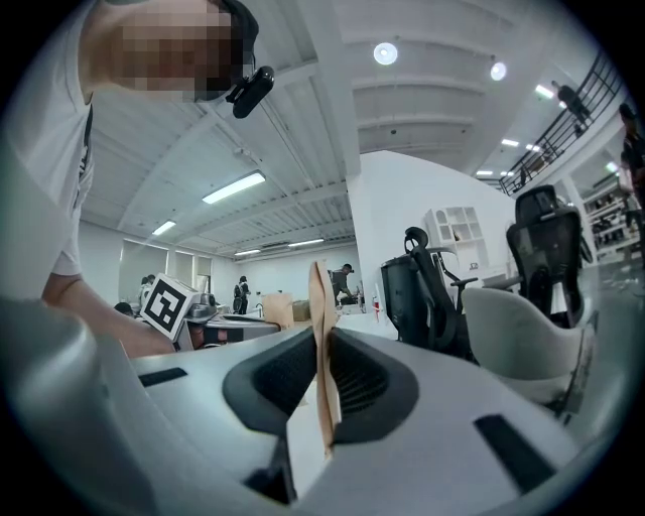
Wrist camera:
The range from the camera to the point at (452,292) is 40 in.
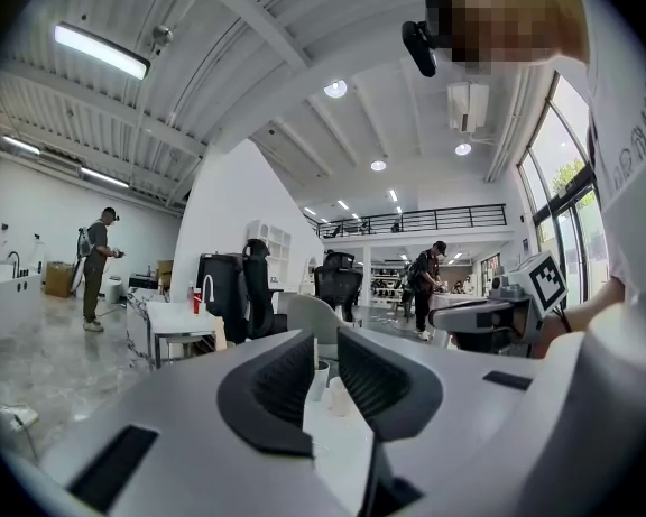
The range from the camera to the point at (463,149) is 144 in.
